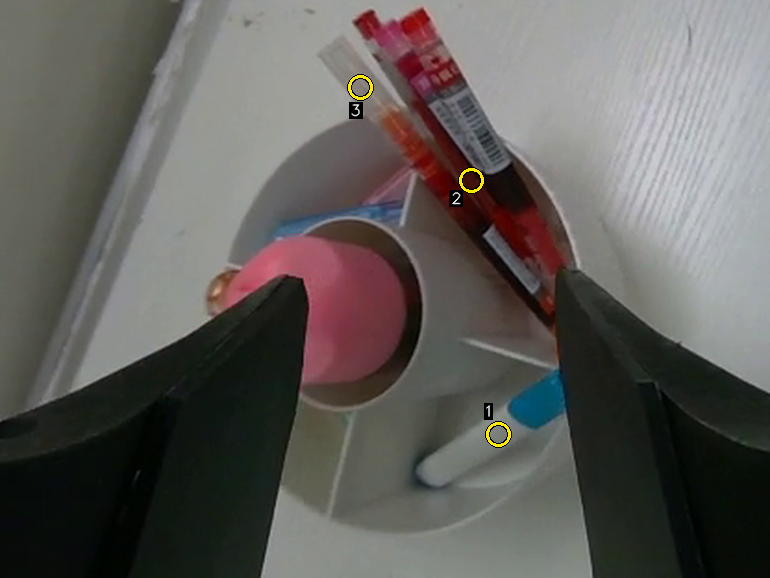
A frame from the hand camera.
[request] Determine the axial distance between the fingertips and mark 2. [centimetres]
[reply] 8cm.
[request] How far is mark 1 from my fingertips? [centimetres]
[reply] 10cm.
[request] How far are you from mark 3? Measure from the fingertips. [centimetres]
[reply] 11cm.
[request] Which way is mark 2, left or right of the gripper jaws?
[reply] Right.
